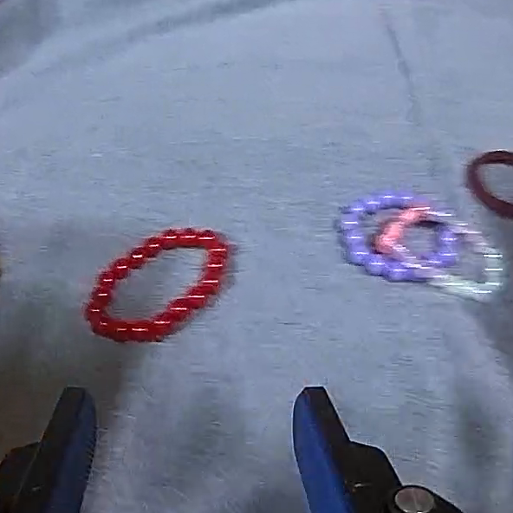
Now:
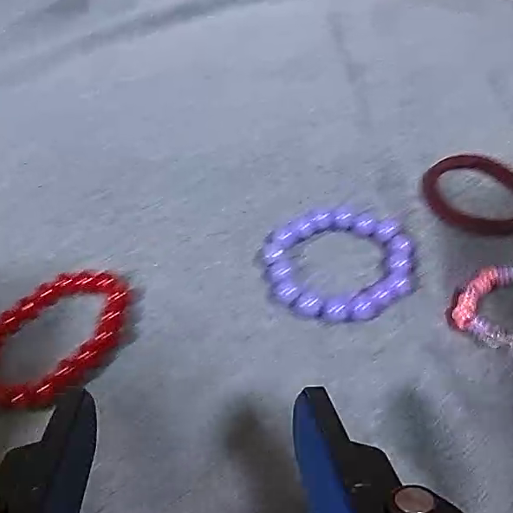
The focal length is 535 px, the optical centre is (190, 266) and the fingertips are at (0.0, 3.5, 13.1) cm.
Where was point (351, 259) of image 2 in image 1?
[411, 232]
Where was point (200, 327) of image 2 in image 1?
[286, 282]
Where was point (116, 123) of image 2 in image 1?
[198, 103]
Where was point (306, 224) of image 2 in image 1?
[374, 200]
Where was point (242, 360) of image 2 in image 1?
[322, 309]
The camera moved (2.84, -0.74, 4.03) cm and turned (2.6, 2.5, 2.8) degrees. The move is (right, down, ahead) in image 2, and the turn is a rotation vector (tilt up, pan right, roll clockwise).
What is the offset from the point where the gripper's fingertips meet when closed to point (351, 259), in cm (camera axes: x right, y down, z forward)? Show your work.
Same point in image 1: (411, 232)
Lens distortion: too large to triangulate
Estimated depth ~ 19.7 cm
Right of the camera ~ 6.1 cm
Down from the camera ~ -0.2 cm
Offset = (right, down, depth) - fingertips = (6.1, -0.2, 19.7) - (0.0, 3.5, 13.1) = (6.1, -3.7, 6.6) cm
Is that point where the fingertips would close? no
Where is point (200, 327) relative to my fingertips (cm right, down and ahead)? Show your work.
Same point in image 1: (286, 282)
Lens distortion: small
With the camera's turn undone = (286, 282) rotated by (-2.6, -2.5, -2.8) degrees = (264, 302)
Disparity in x = 264 - 200 = 64 px
Pixels from centre = 264 - 190 = 74 px
Depth = (focal length * move right - pixels from centre * move ahead) / disparity = (535 * 2.84 - 74 * 4.03) / 64 = (1519.4 - 298.22) / 64 = 1221.18 / 64 = 19.1 cm
Right of the camera = (x - centre x) * depth / focal length = (200 - 190) * 19.1 / 535 = 0.4 cm
Down from the camera = (y - centre y) * depth / focal length = (327 - 266) * 19.1 / 535 = 2.2 cm
Offset = (right, down, depth) - fingertips = (0.4, 2.2, 19.1) - (0.0, 3.5, 13.1) = (0.4, -1.3, 6.0) cm
Is that point where the fingertips would close? no
